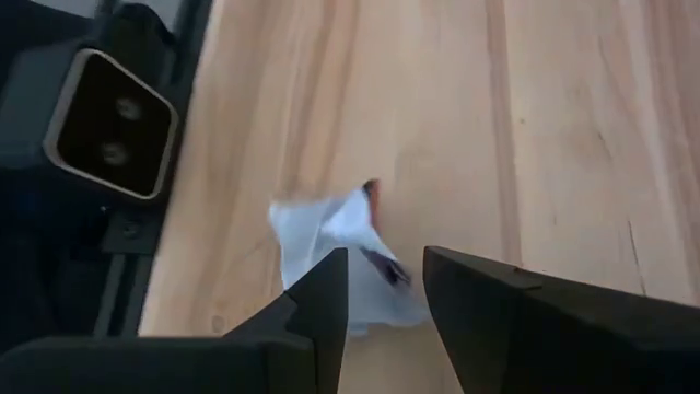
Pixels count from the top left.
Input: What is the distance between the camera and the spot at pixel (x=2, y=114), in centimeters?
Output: about 12cm
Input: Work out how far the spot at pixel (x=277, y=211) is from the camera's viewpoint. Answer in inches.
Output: about 5in
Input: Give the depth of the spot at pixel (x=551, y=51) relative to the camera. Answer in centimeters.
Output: about 14cm
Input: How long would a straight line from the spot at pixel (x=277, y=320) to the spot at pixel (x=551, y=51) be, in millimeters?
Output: about 145mm
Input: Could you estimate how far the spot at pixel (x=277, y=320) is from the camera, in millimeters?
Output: about 64mm
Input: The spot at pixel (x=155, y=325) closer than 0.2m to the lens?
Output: yes
